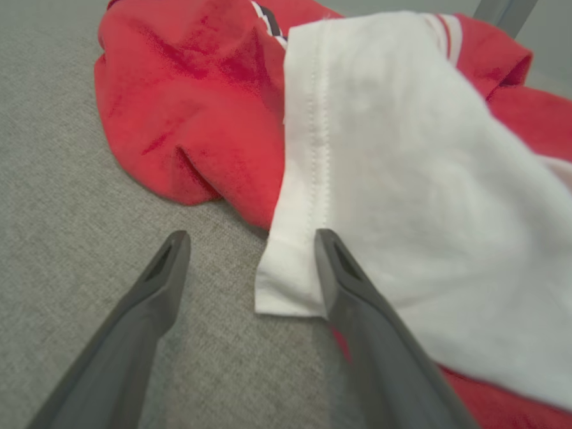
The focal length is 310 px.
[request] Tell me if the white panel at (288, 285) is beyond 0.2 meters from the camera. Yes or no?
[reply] No.
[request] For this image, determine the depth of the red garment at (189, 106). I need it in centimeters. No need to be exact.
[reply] 13 centimeters.
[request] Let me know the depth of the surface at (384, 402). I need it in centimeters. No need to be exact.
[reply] 6 centimeters.
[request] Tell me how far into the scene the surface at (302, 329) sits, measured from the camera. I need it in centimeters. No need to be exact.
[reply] 10 centimeters.
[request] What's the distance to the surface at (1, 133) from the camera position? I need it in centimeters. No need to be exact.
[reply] 15 centimeters.
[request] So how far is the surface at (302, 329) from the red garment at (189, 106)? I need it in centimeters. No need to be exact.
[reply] 10 centimeters.
